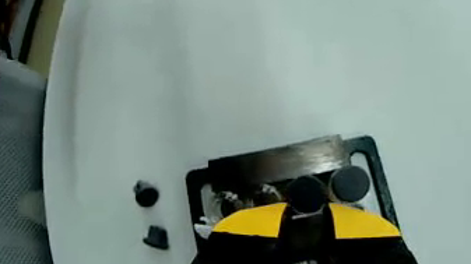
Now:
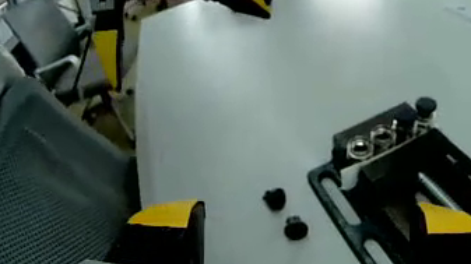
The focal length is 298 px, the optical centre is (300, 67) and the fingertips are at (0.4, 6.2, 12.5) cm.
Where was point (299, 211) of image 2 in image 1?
[167, 216]
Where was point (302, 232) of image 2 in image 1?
[162, 242]
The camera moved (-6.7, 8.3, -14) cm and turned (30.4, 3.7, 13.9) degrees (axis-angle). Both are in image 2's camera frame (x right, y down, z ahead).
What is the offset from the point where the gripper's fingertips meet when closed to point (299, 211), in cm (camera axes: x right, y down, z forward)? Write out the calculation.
In image 1: (167, 216)
Lens distortion: too large to triangulate
Depth by eye ≈ 23.1 cm
Right of the camera ≈ -0.1 cm
Down from the camera ≈ 12.1 cm
From the fingertips = (right, down, depth) − fingertips = (-0.1, 12.1, 23.1) − (0.4, 6.2, 12.5) = (-0.5, 5.9, 10.6) cm
Would the fingertips close on that exact spot? no
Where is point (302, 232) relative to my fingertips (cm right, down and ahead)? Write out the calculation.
In image 1: (162, 242)
Lens distortion: too large to triangulate
Depth by eye ≈ 20.6 cm
Right of the camera ≈ 0.1 cm
Down from the camera ≈ 12.7 cm
From the fingertips = (right, down, depth) − fingertips = (0.1, 12.7, 20.6) − (0.4, 6.2, 12.5) = (-0.3, 6.5, 8.1) cm
Would the fingertips close on that exact spot? no
